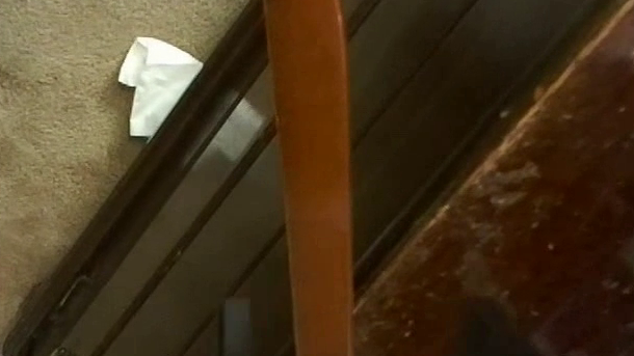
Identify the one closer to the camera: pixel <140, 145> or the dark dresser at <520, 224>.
the dark dresser at <520, 224>
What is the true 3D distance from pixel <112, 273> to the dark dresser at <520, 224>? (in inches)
24 inches
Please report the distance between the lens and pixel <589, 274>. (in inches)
10 inches
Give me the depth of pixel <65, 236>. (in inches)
43 inches
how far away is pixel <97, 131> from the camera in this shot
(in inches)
41 inches
